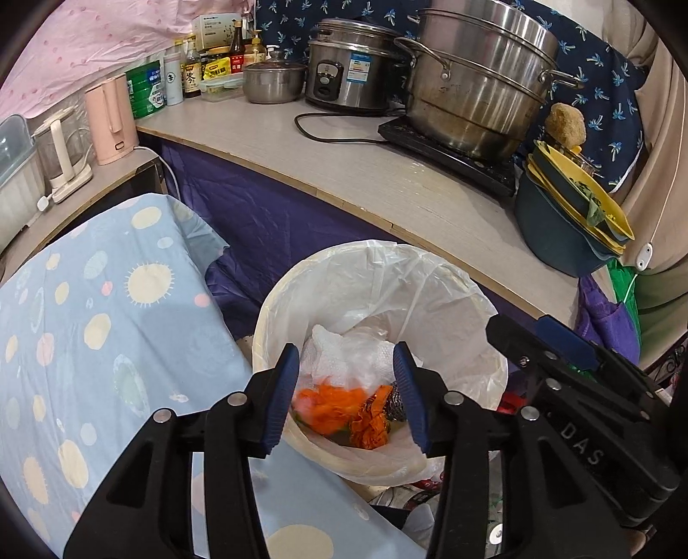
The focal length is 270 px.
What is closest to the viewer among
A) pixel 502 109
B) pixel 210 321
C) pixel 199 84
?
pixel 210 321

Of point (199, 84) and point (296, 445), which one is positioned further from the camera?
point (199, 84)

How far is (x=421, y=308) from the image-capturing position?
13.17 inches

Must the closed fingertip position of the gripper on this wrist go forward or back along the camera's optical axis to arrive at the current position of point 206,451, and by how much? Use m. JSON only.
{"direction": "back", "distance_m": 0.081}

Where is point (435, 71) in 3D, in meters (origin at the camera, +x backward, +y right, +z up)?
(-0.318, 0.150, 0.344)

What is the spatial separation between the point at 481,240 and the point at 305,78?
0.636 metres

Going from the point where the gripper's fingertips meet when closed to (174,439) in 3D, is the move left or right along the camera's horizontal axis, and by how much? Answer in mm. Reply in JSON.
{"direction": "left", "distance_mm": 50}

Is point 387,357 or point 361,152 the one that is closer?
point 387,357

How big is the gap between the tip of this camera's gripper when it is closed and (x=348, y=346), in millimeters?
237

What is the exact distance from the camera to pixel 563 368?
3.03 inches

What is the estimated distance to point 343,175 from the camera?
37.3 centimetres

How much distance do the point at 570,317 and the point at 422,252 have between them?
0.248 m

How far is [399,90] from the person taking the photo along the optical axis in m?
0.662

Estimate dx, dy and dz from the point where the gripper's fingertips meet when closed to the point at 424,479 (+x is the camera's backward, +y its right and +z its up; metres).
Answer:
(-0.024, 0.062, -0.121)

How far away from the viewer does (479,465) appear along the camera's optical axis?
46 millimetres

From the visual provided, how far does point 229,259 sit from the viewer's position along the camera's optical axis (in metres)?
0.803

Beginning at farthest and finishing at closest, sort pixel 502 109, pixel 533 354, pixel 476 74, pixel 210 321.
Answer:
pixel 502 109 → pixel 476 74 → pixel 210 321 → pixel 533 354

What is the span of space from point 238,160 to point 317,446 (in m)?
0.417

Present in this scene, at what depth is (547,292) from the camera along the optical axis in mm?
293

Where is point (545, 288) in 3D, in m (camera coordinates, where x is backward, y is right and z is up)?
(-0.297, 0.285, -0.014)

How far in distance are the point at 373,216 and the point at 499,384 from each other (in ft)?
0.795

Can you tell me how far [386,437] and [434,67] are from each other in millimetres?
567

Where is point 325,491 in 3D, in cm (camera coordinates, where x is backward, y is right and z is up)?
(-16.7, -1.6, -17.8)

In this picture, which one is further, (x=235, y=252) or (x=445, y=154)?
(x=235, y=252)

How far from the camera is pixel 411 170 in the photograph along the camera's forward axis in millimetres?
421

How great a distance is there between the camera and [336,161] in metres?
0.400

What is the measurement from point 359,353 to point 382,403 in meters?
0.077
